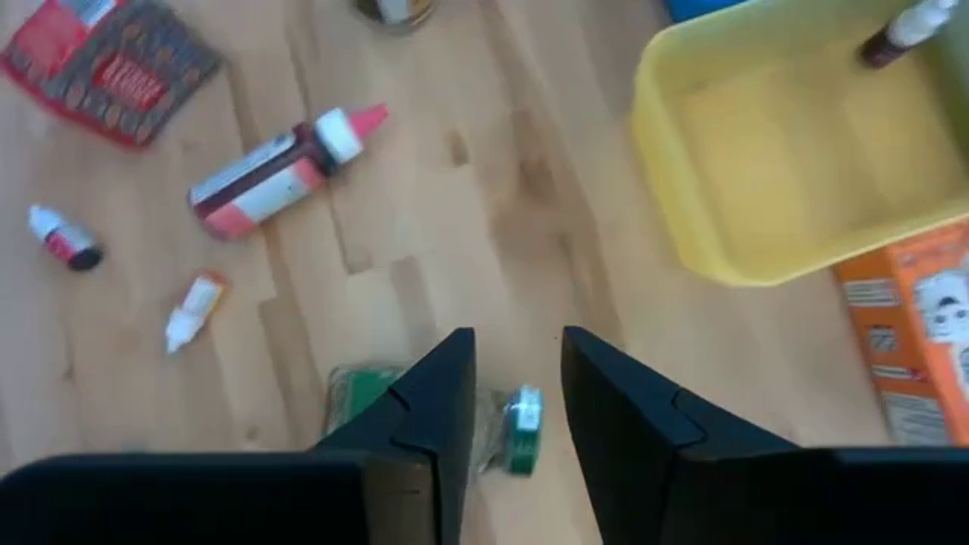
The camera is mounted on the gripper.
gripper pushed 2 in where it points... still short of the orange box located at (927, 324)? Yes.
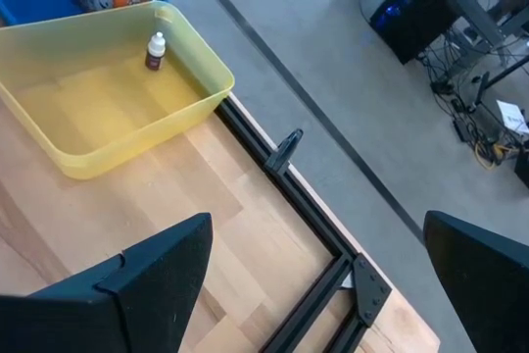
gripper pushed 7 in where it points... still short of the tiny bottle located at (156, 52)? Yes.
